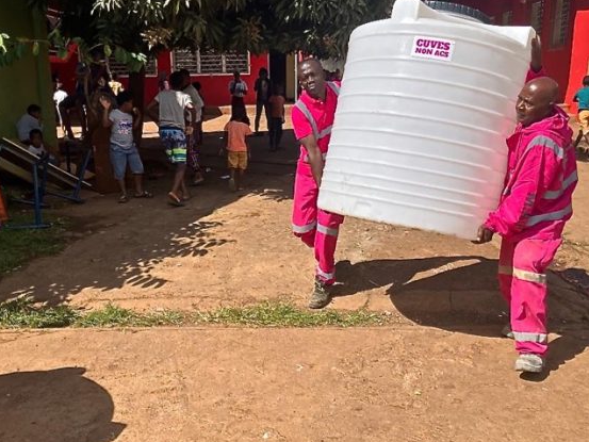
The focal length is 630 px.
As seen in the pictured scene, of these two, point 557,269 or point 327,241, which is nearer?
point 327,241

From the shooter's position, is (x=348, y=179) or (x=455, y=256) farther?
(x=455, y=256)

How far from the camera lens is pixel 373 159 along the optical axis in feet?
11.3

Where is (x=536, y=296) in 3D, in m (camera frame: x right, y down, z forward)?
(1.34, 0.42, 3.57)

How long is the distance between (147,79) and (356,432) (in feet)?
61.8

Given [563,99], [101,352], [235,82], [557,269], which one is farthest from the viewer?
[563,99]

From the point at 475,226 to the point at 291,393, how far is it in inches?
52.8

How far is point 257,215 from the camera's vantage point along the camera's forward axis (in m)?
7.40

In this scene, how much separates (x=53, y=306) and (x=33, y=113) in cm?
509

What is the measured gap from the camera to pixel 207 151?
12.8 metres

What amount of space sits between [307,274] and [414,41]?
2473 millimetres

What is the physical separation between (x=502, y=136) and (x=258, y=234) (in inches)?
136

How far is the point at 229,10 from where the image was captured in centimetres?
804

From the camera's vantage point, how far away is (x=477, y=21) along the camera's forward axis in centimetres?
345

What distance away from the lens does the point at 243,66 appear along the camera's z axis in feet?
66.1

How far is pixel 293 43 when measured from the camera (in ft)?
27.5

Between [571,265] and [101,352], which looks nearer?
[101,352]

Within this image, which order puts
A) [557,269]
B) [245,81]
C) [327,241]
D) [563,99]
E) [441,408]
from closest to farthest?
[441,408], [327,241], [557,269], [563,99], [245,81]

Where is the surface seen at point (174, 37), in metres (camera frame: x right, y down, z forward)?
(-1.71, -2.59, 8.91)

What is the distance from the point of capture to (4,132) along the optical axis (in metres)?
9.12

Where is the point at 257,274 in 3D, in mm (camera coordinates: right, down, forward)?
(-316, 451, 5313)

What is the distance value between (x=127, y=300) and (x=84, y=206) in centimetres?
348

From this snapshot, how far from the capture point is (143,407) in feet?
10.5
